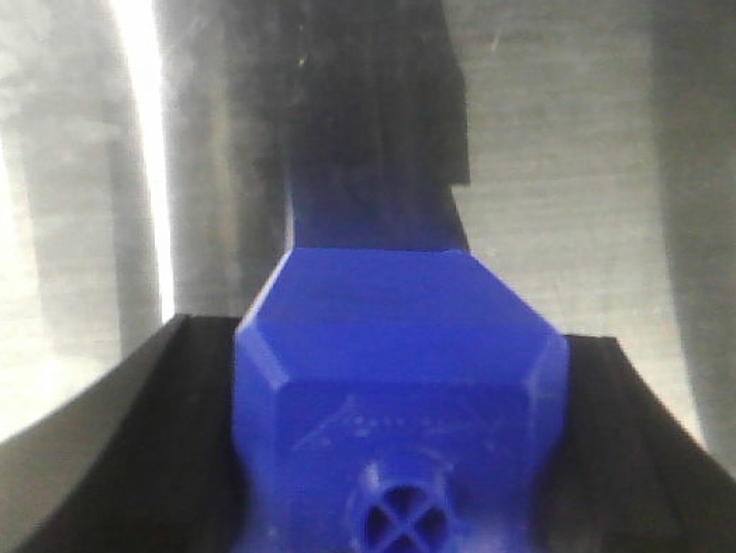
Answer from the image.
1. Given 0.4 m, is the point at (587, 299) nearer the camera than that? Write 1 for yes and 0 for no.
1
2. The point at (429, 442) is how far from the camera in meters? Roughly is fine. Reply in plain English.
It's 0.09 m away.
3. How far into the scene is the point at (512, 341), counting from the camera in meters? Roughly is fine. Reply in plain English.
I'd say 0.09 m.
